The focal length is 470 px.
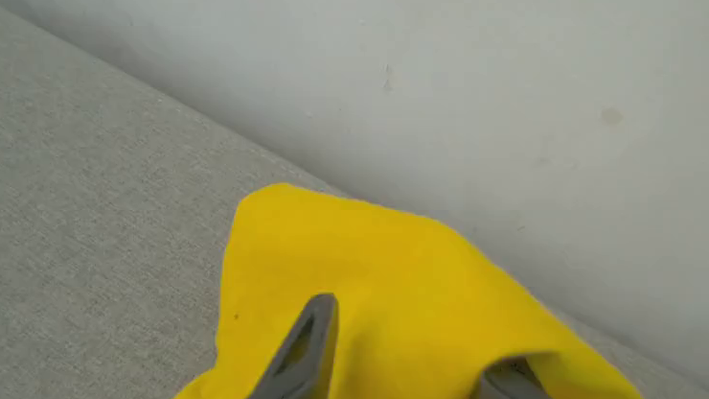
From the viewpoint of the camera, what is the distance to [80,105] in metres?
0.27

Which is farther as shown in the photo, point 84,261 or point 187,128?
point 187,128

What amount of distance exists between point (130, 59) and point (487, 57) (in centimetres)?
30.4

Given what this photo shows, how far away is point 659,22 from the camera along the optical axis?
17.5cm

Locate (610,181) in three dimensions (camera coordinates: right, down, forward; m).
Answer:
(0.131, -0.009, 0.233)

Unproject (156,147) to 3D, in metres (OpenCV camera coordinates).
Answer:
(-0.101, -0.026, 0.255)

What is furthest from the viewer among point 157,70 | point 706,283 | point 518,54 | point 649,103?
point 157,70

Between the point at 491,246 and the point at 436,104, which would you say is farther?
the point at 491,246

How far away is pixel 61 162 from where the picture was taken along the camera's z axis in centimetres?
23.8

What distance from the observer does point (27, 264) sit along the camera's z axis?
19.8 centimetres

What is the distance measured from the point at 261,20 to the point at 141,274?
0.17 m

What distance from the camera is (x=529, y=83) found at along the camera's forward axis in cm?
22.3

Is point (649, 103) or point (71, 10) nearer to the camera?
point (649, 103)

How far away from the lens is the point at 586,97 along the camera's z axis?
8.32 inches

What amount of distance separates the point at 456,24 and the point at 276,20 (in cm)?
11.3

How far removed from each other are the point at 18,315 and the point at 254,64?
203mm

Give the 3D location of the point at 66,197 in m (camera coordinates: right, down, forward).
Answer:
(-0.130, 0.000, 0.224)

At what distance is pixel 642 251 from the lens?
250 mm

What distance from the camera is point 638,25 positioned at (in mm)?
180

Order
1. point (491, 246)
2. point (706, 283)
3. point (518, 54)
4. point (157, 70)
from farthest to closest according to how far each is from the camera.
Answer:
1. point (157, 70)
2. point (491, 246)
3. point (706, 283)
4. point (518, 54)

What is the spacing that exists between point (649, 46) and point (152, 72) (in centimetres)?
35.1

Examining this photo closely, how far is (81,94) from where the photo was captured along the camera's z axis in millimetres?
274

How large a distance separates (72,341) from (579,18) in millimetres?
235
